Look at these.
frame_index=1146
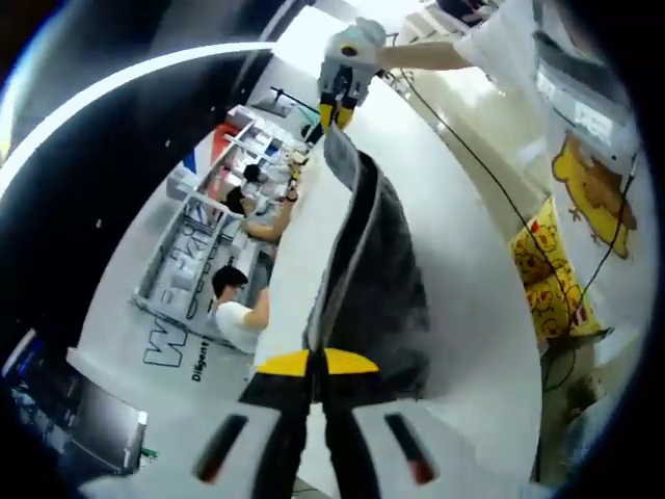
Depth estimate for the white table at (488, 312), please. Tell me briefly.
Depth: 28.0 centimeters.
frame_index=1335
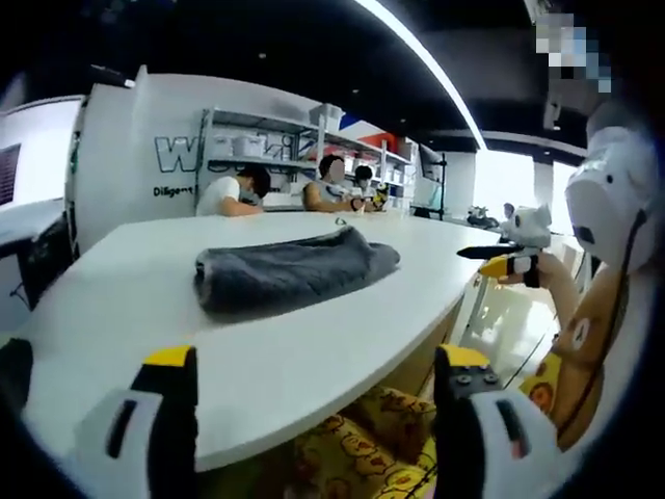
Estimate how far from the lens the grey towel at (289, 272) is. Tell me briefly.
Maybe 28.0 centimeters.
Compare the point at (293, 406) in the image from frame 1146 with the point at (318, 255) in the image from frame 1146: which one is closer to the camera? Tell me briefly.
The point at (293, 406) in the image from frame 1146 is nearer the lens.
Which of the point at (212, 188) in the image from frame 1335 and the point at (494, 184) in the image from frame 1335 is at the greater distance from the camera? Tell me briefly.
I'd go with the point at (494, 184) in the image from frame 1335.
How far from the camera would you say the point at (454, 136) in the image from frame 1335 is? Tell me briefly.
That's 516.9 centimeters.
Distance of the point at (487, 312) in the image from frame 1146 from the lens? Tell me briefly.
28.2 centimeters, roughly.
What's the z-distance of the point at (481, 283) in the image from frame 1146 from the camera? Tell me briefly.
That's 31.5 centimeters.
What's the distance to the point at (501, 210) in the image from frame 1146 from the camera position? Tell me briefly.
Somewhere near 104.6 centimeters.
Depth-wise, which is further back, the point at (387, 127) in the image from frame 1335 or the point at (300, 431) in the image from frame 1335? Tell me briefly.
The point at (387, 127) in the image from frame 1335 is farther.
